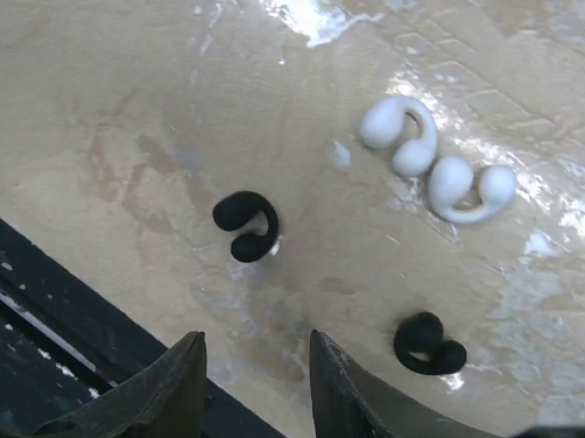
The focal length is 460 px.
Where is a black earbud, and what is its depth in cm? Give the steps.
Position in the image: (234, 210)
Opposite edges: (233, 193), (265, 254)
Apparent span = sqrt((265 - 233)**2 + (254 - 193)**2) = 69 px
True span ~ 2.6 cm
Distance = focal length * true span / apparent span = 460 * 2.6 / 69 = 17.3 cm
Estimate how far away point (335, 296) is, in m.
0.181
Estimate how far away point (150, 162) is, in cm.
18.5
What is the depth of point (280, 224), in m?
0.179
